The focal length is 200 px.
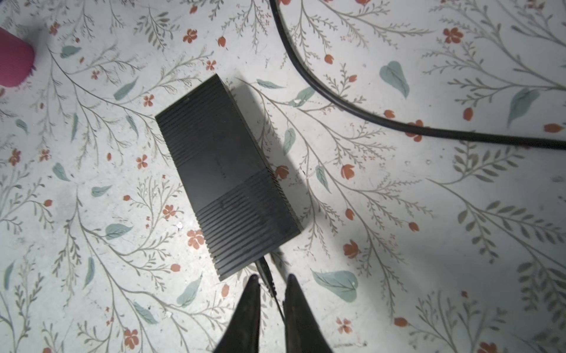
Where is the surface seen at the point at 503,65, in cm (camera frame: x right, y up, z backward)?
(17.5, 7.5, -15.1)

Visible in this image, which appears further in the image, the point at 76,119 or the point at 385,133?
the point at 76,119

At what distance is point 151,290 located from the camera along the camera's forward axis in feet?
0.576

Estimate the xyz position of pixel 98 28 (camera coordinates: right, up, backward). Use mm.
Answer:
(-216, 167, -246)

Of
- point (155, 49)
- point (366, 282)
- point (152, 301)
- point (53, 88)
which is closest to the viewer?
point (366, 282)

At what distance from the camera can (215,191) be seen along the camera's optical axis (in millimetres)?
152

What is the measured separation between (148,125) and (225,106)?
0.101m

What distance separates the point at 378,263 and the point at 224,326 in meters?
0.128

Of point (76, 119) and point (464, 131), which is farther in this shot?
point (76, 119)

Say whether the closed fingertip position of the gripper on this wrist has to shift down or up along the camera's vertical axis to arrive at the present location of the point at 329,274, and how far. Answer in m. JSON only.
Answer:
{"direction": "down", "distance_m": 0.022}

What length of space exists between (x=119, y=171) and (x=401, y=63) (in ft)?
0.921

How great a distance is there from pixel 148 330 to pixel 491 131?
0.308 meters

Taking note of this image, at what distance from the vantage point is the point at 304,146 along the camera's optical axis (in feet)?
0.560

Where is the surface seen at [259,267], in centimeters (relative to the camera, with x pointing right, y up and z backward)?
(-1.0, -6.6, -14.6)

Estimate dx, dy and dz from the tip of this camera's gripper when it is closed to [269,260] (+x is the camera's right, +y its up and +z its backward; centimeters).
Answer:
(-0.2, -1.7, -6.7)

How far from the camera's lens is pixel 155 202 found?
190mm

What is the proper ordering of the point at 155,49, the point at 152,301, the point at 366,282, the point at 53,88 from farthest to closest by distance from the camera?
the point at 53,88, the point at 155,49, the point at 152,301, the point at 366,282

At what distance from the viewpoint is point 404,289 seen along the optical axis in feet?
0.457

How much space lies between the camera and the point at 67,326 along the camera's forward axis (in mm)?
185

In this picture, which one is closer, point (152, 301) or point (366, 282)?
point (366, 282)

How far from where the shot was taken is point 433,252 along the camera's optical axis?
0.457 feet

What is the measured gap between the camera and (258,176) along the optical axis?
147 millimetres

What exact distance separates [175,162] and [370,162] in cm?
15.7

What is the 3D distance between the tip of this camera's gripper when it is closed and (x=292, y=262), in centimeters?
6.7

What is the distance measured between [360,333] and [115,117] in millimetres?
295

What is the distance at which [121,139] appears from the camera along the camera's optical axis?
210mm

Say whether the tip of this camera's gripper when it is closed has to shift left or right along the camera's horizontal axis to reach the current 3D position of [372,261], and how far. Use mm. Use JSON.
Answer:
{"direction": "right", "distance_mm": 74}
